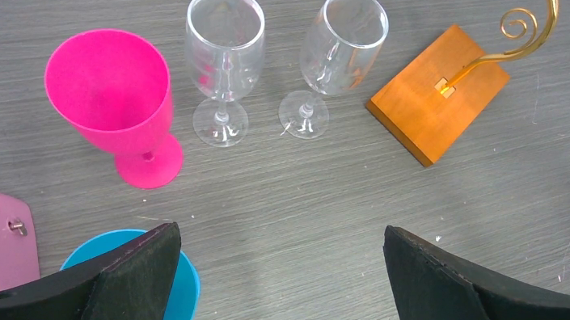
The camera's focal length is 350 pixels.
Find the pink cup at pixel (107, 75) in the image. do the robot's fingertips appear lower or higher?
lower
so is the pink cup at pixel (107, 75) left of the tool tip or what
yes
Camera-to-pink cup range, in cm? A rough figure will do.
about 29 centimetres
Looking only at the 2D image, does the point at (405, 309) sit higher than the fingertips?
no
